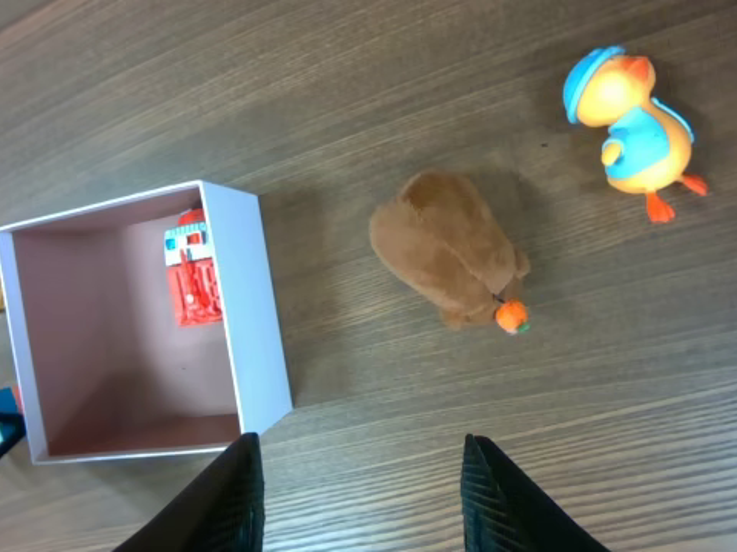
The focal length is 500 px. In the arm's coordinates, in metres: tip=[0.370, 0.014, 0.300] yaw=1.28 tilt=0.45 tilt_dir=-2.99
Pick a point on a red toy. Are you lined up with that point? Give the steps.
Red toy: at (189, 252)
Spot straight below the gripper: (443, 315)
Offset right in the picture: about -0.189 m
Offset up in the picture: about 0.044 m
Picture right, in the arm's axes = (cos(yaw), sin(yaw)) = (cos(1.28), sin(1.28)) = (0.287, 0.958)
Picture up, in the arm's axes = (-sin(yaw), cos(yaw)) = (-0.958, 0.287)
Move = offset right * picture right + offset up * picture up = -0.189 * (0.287, 0.958) + 0.044 * (-0.958, 0.287) = (-0.096, -0.168) m
New position = tip + move = (0.370, 0.014) + (-0.096, -0.168) = (0.274, -0.154) m
Length of the move = sqrt((-0.096)^2 + (-0.168)^2) = 0.193 m
Lined up (within 0.02 m)? 0.193 >= 0.02, so no
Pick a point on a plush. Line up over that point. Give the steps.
Plush: at (441, 244)
Spot straight below the gripper: (443, 315)
Offset right in the picture: about 0.000 m
Offset up in the picture: about 0.048 m
Picture right, in the arm's axes = (cos(yaw), sin(yaw)) = (cos(1.28), sin(1.28)) = (0.287, 0.958)
Picture up, in the arm's axes = (-sin(yaw), cos(yaw)) = (-0.958, 0.287)
Move = offset right * picture right + offset up * picture up = 0.000 * (0.287, 0.958) + 0.048 * (-0.958, 0.287) = (-0.046, 0.014) m
New position = tip + move = (0.370, 0.014) + (-0.046, 0.014) = (0.324, 0.028) m
Length of the move = sqrt((-0.046)^2 + 0.014^2) = 0.048 m
Lined up already (within 0.02 m)? 0.048 >= 0.02, so no
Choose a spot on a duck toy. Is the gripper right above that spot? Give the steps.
Duck toy: at (608, 100)
Spot straight below the gripper: (443, 315)
Offset right in the picture: about 0.107 m
Offset up in the picture: about 0.145 m
Picture right, in the arm's axes = (cos(yaw), sin(yaw)) = (cos(1.28), sin(1.28)) = (0.287, 0.958)
Picture up, in the arm's axes = (-sin(yaw), cos(yaw)) = (-0.958, 0.287)
Move = offset right * picture right + offset up * picture up = 0.107 * (0.287, 0.958) + 0.145 * (-0.958, 0.287) = (-0.108, 0.144) m
New position = tip + move = (0.370, 0.014) + (-0.108, 0.144) = (0.262, 0.158) m
Length of the move = sqrt((-0.108)^2 + 0.144^2) = 0.180 m
Lined up (within 0.02 m)? 0.180 >= 0.02, so no
